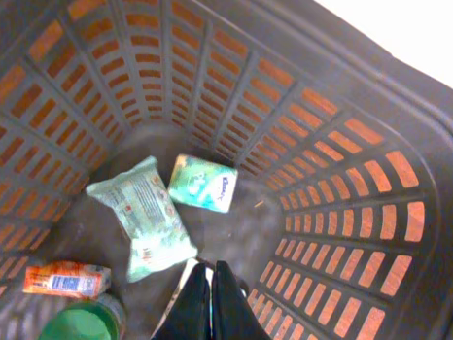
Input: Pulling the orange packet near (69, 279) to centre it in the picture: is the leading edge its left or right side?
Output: Right.
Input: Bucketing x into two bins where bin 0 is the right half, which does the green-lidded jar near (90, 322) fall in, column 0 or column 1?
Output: Column 1.
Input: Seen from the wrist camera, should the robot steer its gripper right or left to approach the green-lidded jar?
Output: Left.
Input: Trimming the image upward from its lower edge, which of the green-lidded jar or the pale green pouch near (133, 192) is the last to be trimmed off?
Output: The pale green pouch.
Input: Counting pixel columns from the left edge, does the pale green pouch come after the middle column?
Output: No.
